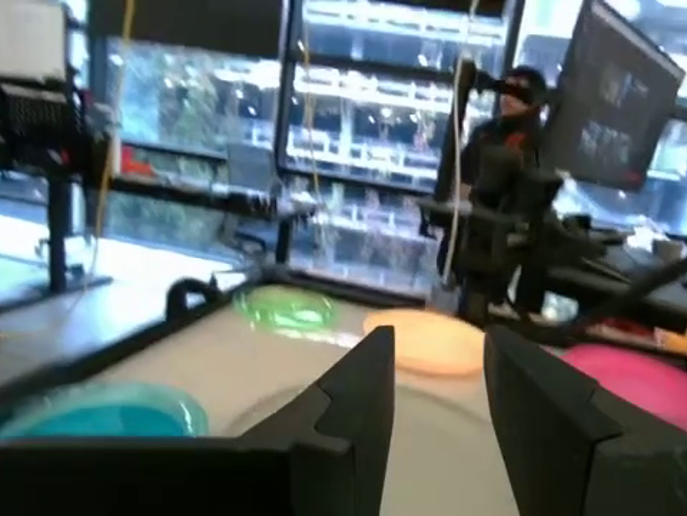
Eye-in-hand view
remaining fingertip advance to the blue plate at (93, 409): 9.4 inches
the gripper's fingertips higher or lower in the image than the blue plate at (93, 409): higher
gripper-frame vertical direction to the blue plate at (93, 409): down
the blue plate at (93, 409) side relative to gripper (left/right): left
